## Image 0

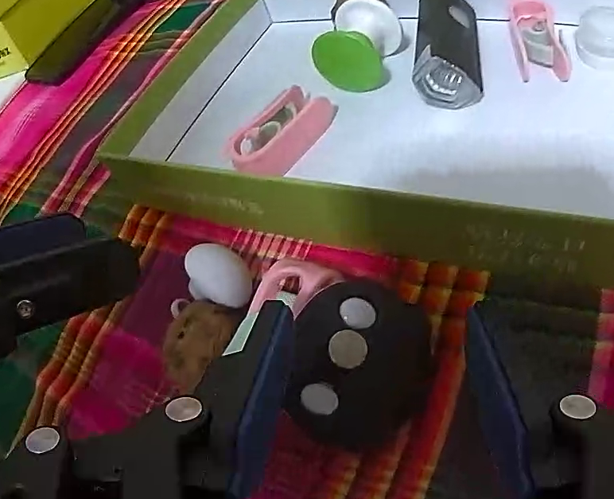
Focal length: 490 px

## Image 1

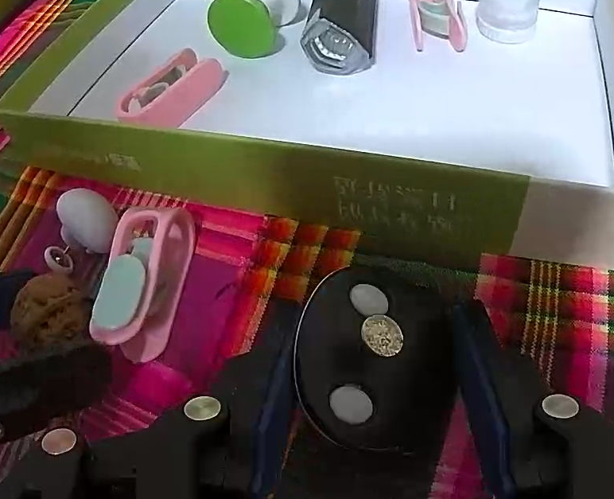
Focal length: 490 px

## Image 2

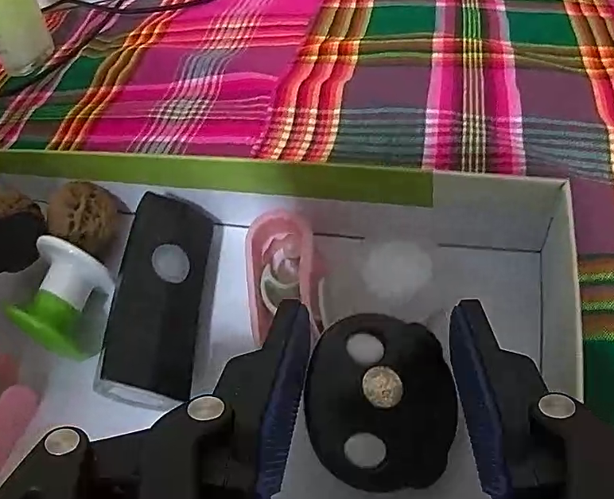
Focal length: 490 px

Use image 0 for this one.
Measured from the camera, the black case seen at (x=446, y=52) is 17.3 cm away.
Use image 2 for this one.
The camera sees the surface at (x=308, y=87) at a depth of 21.4 cm.
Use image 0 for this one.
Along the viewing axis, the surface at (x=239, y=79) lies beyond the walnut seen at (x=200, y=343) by 10.8 cm.
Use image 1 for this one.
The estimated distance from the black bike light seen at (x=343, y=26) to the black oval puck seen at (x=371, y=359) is 12.8 cm.
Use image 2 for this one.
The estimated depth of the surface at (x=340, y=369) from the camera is 11.1 cm.
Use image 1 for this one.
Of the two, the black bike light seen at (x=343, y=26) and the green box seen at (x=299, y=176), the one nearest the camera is the green box.
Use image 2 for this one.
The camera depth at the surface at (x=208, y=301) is 16.1 cm.
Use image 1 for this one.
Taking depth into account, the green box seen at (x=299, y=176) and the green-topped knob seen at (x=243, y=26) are 10.0 cm apart.
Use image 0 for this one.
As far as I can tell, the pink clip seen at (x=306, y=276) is 14.6 cm from the camera.
